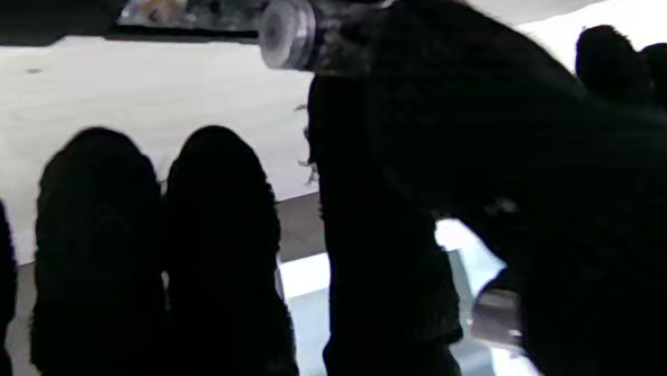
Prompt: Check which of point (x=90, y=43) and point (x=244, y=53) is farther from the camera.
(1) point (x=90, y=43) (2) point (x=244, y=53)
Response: 2

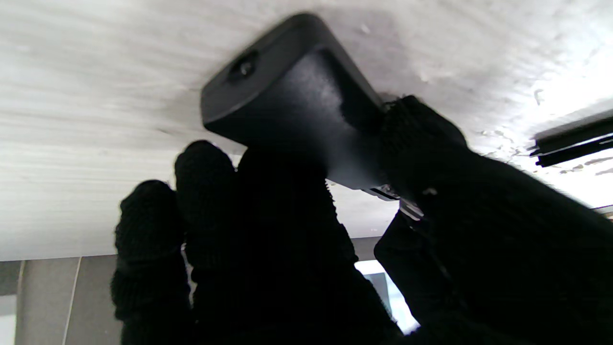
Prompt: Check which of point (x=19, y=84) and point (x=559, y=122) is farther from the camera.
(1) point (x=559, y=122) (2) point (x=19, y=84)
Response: 1

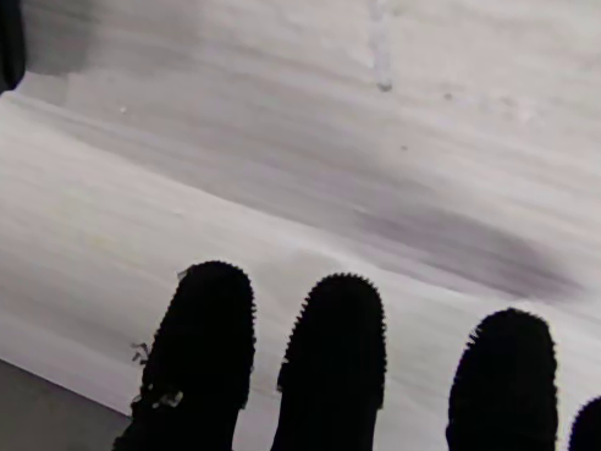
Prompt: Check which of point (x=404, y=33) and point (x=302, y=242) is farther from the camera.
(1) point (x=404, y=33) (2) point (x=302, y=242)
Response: 2

